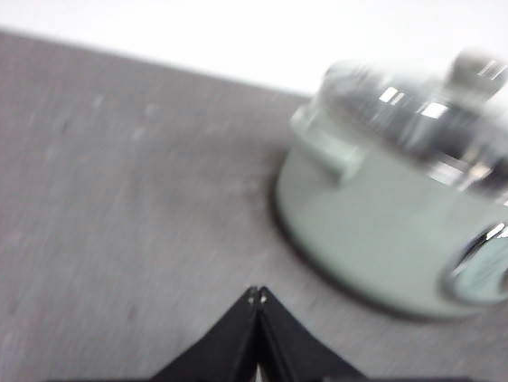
TCP to the pot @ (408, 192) along tool axis: 16.5cm.
the pot left/right of gripper: Right.
